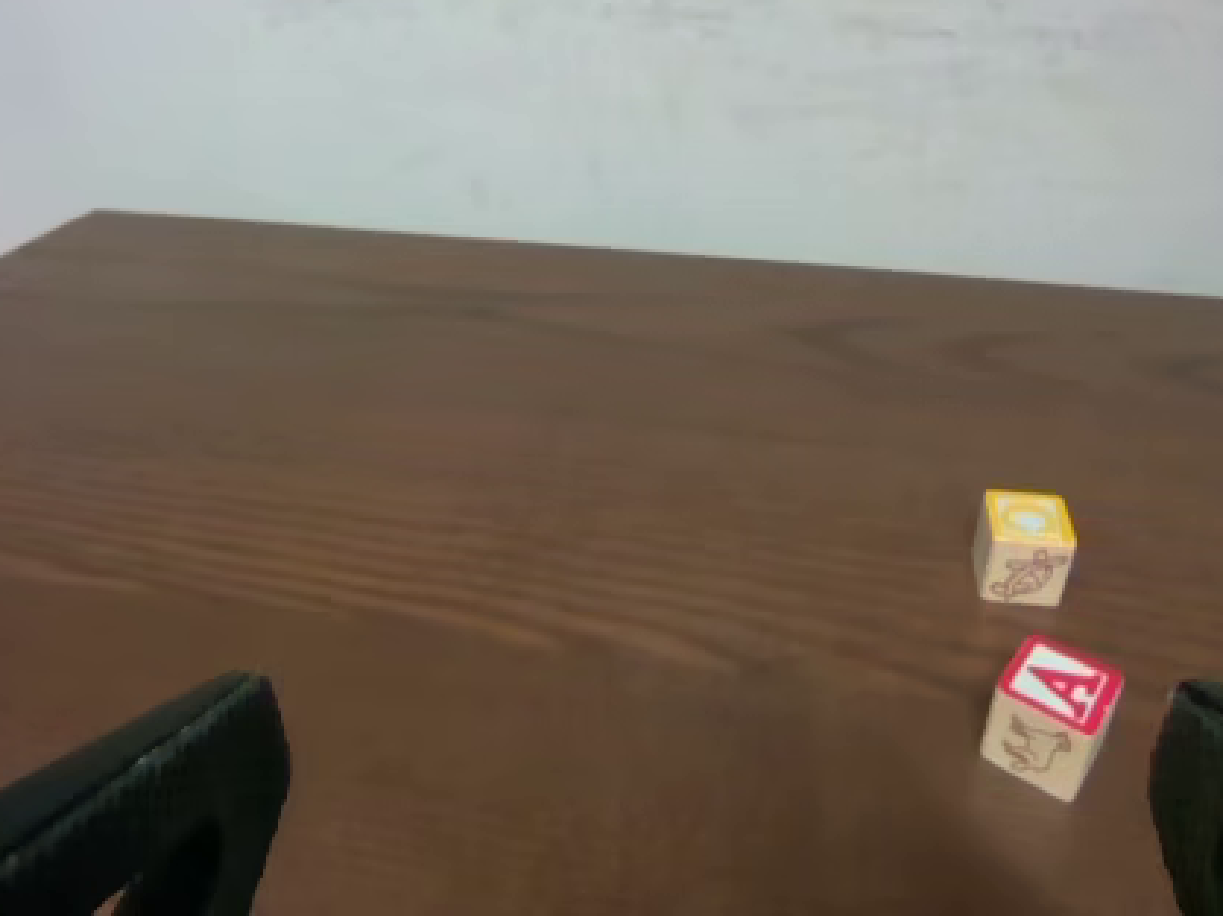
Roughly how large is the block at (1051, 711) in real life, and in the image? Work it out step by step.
True size ≈ 4.1 cm
Edge pixels: (1019, 776), (1081, 653)
Size in pixels = √((1081 − 1019)² + (776 − 653)²) = 138 px
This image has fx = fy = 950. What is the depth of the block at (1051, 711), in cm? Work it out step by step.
Depth = focal length × true size / size in pixels = 950 × 4.1 / 138 = 28.2 cm
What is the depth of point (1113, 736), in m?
0.301
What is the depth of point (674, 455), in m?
0.433
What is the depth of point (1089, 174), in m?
0.582
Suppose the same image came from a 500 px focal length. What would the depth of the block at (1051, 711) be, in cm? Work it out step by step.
Depth = focal length × true size / size in pixels = 500 × 4.1 / 138 = 14.9 cm
